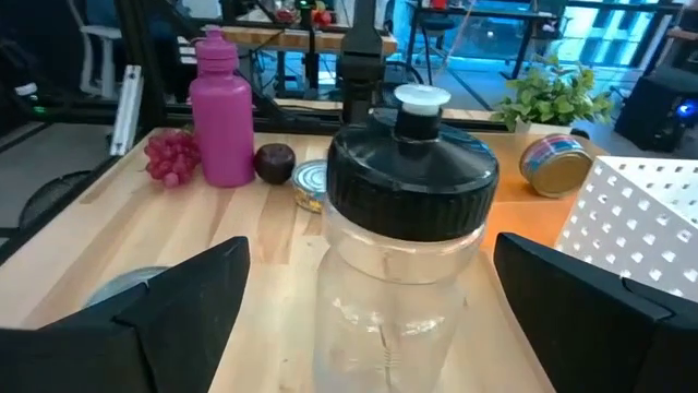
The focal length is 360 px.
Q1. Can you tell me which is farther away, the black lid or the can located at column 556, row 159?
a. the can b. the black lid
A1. a

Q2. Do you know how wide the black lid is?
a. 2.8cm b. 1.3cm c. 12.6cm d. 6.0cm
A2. d

